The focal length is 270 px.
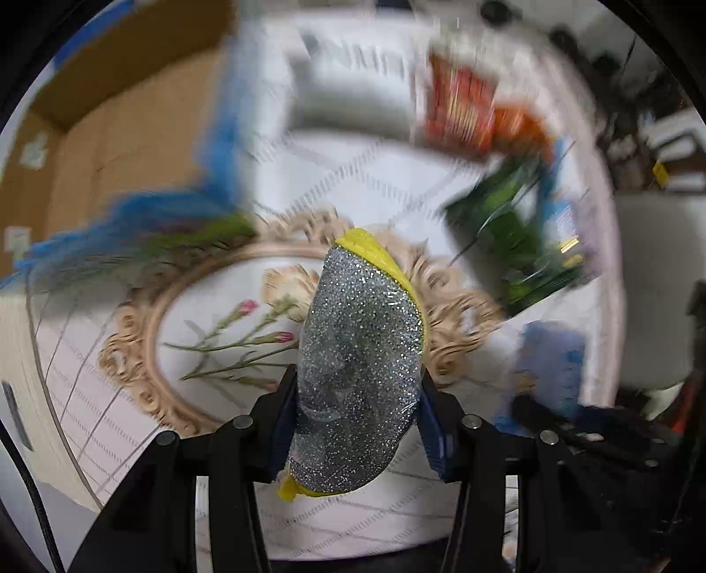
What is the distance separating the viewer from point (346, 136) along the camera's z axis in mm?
200

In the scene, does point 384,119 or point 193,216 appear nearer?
point 193,216

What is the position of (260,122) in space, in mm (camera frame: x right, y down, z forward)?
(-85, -155, 191)

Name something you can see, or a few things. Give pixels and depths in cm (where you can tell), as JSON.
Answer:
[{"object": "red snack bag", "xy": [459, 106], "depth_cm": 17.7}, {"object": "open cardboard box", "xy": [110, 132]}, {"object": "orange bag", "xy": [516, 124], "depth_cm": 17.9}, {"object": "white pillow pack", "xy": [349, 88], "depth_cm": 19.6}]

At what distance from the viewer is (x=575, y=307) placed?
0.774ft

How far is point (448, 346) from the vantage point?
0.218 m

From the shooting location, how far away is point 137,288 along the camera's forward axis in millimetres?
188

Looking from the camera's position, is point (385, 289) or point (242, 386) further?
point (242, 386)

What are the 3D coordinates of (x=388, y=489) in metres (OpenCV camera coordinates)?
(0.033, 0.195, 0.223)

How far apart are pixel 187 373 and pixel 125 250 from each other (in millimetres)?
127

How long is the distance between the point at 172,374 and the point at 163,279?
0.085 meters

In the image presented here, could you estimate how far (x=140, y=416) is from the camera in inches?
7.56

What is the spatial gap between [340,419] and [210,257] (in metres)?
0.170

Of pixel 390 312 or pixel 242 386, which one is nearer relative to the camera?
pixel 390 312

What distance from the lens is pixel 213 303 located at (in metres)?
0.197

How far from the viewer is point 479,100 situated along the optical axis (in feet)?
0.578

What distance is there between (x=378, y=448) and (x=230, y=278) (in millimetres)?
168

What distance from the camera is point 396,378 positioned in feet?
0.310
